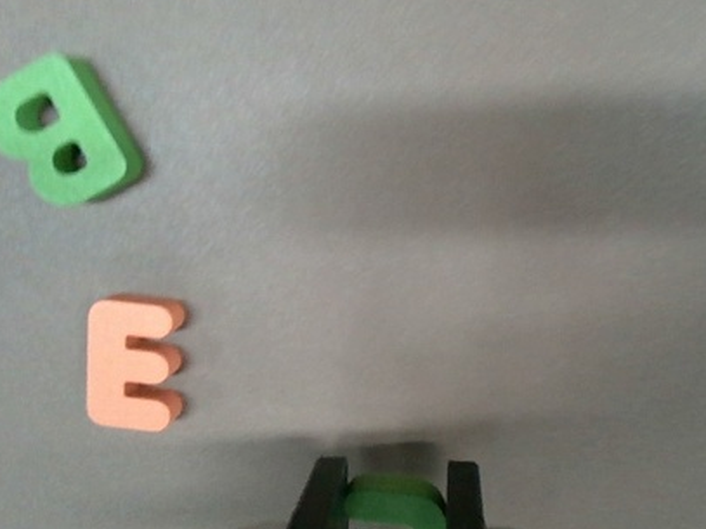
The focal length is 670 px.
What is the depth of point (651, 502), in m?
0.171
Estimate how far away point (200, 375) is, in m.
0.166
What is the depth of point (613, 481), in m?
0.170
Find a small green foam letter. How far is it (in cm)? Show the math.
Pixel: (82, 155)
Edge pixels: (22, 70), (94, 198)
Size in the image = √((94 − 22)² + (198 − 70)²) = 147 px
Actual size ≈ 3.2 cm
Distance from the camera = focal length × actual size / size in the image = 670 × 3.2 / 147 = 14.6 cm
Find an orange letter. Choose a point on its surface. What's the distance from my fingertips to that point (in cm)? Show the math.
Where the fingertips would meet: at (395, 520), depth ≈ 16.4 cm
Orange letter: at (129, 363), depth ≈ 15.8 cm
Forward = object depth − fingertip depth = 15.8 − 16.4 = -0.6 cm
Right of the fingertips ≈ -6.2 cm
Down from the fingertips ≈ -3.9 cm
Distance = √(forward² + right² + down²) = √((-0.6)² + (-6.2)² + (-3.9)²) = 7.3 cm
